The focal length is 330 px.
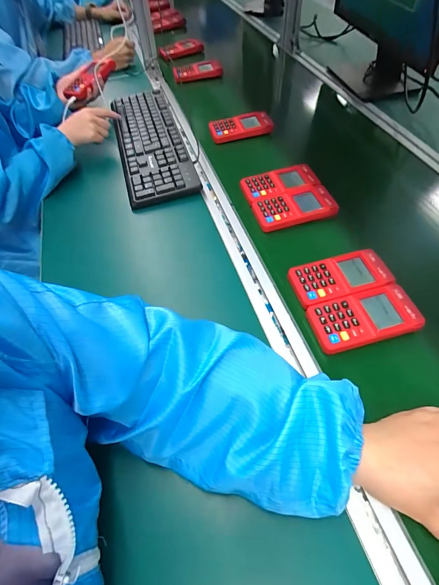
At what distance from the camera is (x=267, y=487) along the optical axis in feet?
0.967

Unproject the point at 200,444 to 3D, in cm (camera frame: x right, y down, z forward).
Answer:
(-1.9, 15.3, 32.7)

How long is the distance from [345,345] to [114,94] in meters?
0.914

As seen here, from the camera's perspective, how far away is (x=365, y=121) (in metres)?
0.832

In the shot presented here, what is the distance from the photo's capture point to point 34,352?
23.5 centimetres

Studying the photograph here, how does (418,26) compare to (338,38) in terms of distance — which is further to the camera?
(338,38)

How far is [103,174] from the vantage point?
76.7cm

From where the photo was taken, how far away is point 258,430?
0.996 feet

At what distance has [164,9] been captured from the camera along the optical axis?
1416mm

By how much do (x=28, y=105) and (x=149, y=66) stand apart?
418mm

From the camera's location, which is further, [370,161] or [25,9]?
[25,9]

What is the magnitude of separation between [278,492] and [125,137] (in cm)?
74.6

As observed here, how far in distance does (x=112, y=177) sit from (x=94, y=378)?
24.54 inches

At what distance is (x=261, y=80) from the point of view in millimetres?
1432

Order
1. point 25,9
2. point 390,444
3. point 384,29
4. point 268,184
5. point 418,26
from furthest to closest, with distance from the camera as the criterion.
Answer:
point 25,9, point 384,29, point 418,26, point 268,184, point 390,444

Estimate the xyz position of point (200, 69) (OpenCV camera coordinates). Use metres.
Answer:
(-0.058, -0.677, 0.985)

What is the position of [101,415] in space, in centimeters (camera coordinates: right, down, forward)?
(-11.7, 12.2, 32.3)

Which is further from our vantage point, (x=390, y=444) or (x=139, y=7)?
(x=139, y=7)

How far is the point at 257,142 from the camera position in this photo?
46.61 inches

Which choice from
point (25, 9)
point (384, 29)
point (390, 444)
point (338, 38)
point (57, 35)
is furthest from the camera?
point (57, 35)

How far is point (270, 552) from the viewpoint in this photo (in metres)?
0.348

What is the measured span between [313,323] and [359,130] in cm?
67.3

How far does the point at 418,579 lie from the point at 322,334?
245 millimetres
